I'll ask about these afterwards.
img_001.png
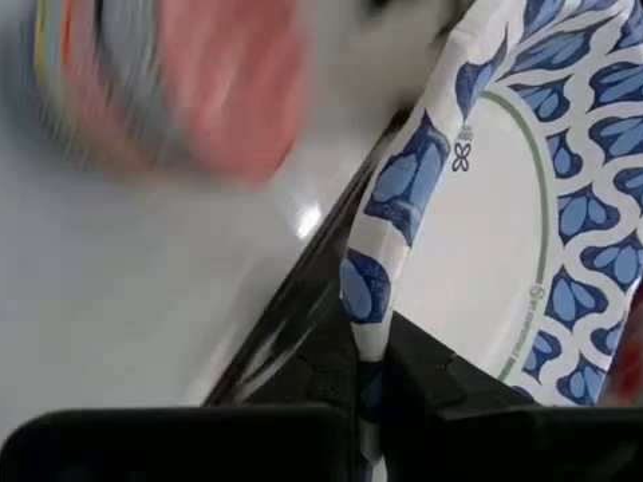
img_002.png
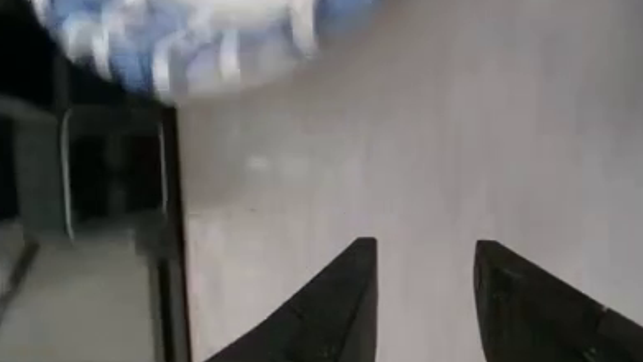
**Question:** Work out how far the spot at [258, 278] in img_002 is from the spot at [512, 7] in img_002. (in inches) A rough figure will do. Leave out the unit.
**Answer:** 6

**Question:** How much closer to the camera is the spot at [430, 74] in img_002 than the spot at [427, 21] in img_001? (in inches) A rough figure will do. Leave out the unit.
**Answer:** 12

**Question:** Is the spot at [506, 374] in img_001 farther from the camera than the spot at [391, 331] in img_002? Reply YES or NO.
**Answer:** NO

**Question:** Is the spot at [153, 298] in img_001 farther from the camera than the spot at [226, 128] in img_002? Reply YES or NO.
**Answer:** YES

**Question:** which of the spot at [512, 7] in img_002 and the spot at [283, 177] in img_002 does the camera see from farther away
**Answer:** spot at [283, 177] in img_002

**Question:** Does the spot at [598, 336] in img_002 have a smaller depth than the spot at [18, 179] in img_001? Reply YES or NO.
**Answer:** YES

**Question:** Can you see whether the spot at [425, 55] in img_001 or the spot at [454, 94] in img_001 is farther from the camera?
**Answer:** spot at [425, 55] in img_001

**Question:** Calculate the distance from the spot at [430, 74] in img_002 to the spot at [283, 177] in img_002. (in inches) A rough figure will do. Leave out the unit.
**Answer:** 3

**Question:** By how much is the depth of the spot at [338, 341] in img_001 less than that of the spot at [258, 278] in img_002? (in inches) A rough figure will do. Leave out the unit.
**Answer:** 6

